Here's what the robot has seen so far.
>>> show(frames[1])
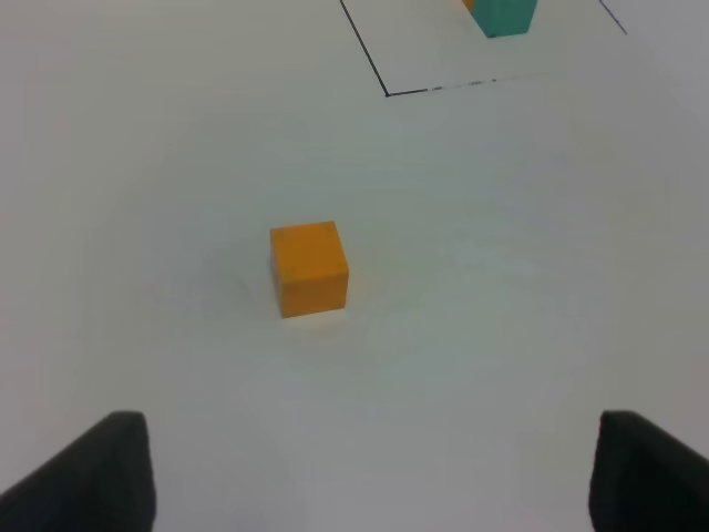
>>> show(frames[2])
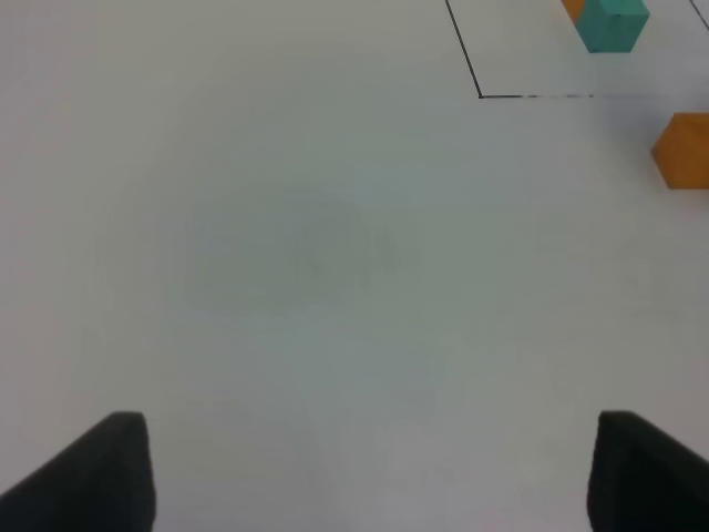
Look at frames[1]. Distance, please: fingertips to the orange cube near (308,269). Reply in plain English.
The Euclidean distance from the gripper fingertips to the orange cube near (308,269) is 261 millimetres.
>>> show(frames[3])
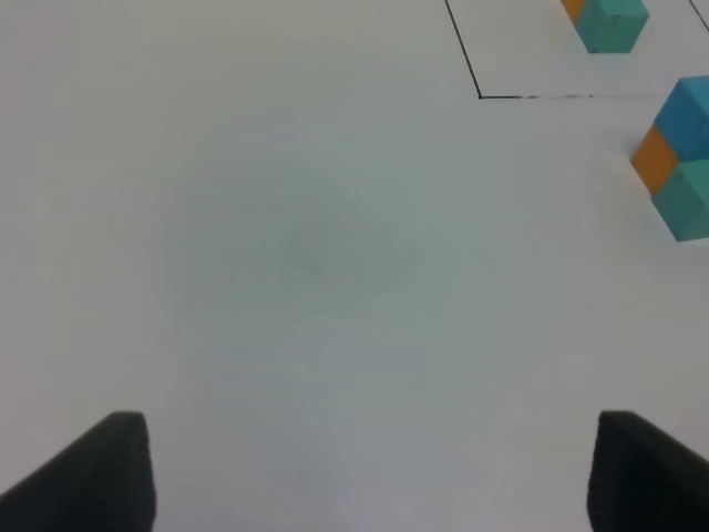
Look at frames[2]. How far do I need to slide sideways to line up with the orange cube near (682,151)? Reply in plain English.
The side-to-side move that centers the gripper on the orange cube near (682,151) is 226 millimetres to the right.
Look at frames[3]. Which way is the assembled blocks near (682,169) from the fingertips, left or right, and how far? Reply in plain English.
To be in line with the assembled blocks near (682,169), the fingertips should slide 212 millimetres to the right.
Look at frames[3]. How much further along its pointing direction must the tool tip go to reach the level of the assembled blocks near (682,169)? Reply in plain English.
Projected onto the approach axis, the distance from the fingertips to the assembled blocks near (682,169) comes to 338 millimetres.
